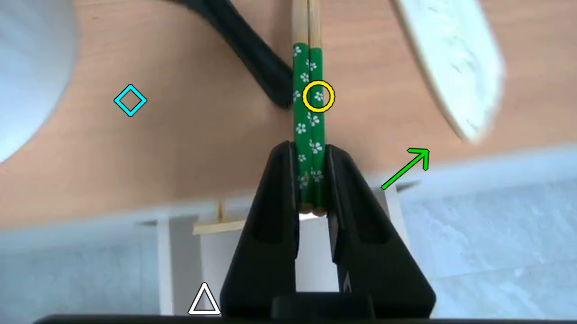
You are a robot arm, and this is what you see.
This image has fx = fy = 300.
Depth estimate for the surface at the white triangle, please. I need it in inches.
I'd estimate 21.1 in.

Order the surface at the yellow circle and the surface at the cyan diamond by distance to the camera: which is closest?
That's the surface at the yellow circle.

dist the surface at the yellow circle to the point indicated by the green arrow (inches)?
Roughly 2.9 in.

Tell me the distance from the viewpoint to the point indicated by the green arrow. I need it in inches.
Its depth is about 6.7 in.

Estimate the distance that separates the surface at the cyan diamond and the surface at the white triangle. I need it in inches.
That's roughly 18.0 in.

